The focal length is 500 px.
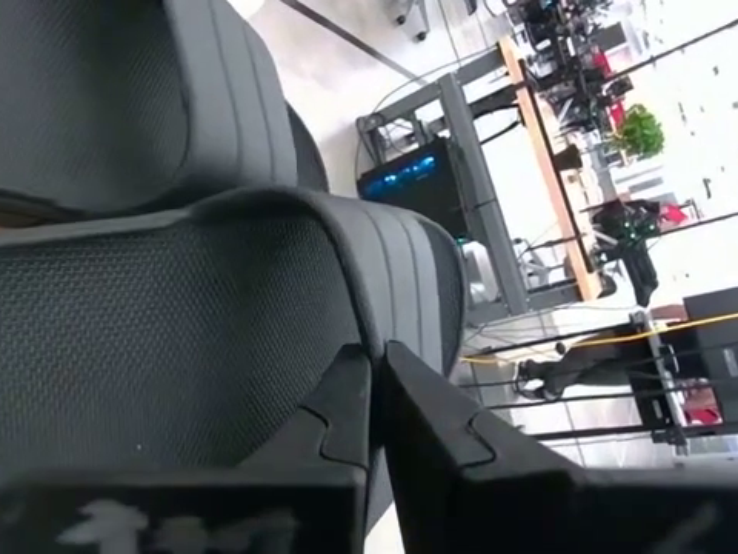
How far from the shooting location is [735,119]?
3018 mm

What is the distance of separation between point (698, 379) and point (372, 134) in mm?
1888

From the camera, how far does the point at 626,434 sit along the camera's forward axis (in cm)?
238.1

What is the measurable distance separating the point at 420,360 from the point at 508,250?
2346 mm

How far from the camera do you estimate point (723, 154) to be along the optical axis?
119.39 inches

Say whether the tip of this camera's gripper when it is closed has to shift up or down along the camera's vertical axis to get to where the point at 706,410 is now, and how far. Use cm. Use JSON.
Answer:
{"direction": "down", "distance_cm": 54.6}

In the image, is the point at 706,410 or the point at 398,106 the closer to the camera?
the point at 706,410

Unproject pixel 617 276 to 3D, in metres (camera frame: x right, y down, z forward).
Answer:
(1.209, -0.003, 2.555)

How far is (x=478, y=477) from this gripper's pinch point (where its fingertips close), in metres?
0.055

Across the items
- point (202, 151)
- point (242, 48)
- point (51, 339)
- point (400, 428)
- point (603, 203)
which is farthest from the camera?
point (603, 203)

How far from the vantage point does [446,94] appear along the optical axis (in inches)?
96.38

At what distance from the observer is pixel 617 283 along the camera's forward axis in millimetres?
2546

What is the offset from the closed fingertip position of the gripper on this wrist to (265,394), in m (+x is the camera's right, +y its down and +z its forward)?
(-0.029, 0.013, 0.024)

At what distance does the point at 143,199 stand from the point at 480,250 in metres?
2.473

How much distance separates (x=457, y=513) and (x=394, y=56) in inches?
143.20

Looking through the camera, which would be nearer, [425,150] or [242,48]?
[242,48]

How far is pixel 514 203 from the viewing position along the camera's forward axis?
2.633 m

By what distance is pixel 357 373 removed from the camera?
0.088 m

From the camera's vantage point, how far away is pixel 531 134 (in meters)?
2.254

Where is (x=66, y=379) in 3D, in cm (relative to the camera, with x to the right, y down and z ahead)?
(-7.4, 2.5, 11.5)

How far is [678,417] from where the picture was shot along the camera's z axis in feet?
7.351

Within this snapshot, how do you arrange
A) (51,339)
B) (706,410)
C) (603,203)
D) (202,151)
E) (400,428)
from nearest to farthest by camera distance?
1. (400,428)
2. (51,339)
3. (202,151)
4. (706,410)
5. (603,203)

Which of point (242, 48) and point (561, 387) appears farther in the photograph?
point (561, 387)

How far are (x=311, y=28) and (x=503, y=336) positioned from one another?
1.873 meters

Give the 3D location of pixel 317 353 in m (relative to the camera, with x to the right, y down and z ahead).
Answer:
(-0.014, 0.021, 0.136)

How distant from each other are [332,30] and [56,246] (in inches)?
114.00

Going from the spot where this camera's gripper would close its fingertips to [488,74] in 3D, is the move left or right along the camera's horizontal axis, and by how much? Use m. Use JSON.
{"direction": "right", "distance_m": 0.558}
